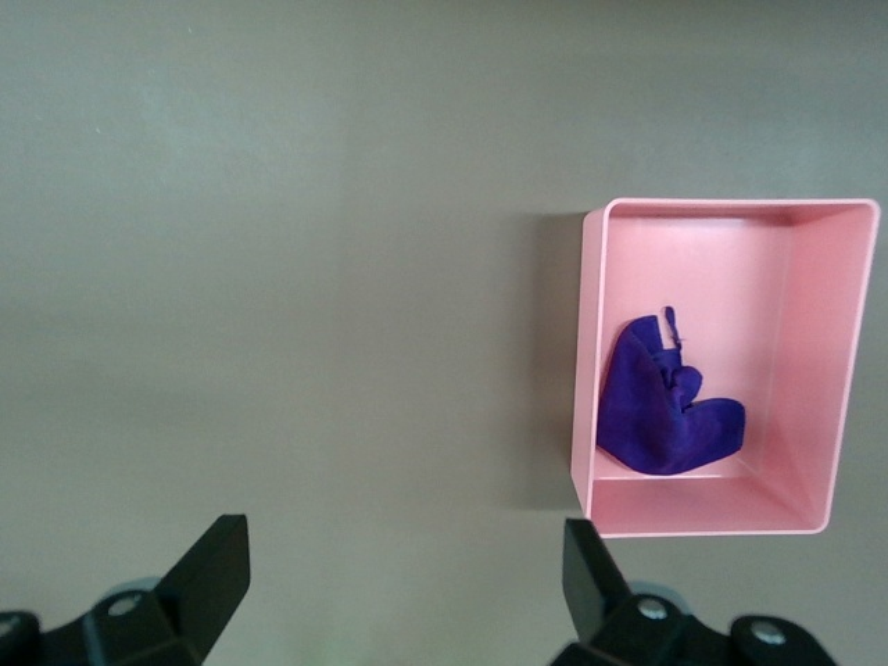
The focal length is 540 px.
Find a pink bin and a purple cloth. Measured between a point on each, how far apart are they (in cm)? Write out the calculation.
Pink bin: pixel (763, 278), depth ~ 57.1 cm
Purple cloth: pixel (655, 429), depth ~ 56.2 cm
Difference in the image plane ~ 20.0 cm
Depth difference = 57.1 - 56.2 = 0.9 cm
Straight-line distance = sqrt(difference in the image plane**2 + depth difference**2) = sqrt(20.0**2 + 0.9**2) = 20.0 cm
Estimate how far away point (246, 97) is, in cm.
52.3
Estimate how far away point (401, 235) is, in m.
0.554
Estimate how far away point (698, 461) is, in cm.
57.9
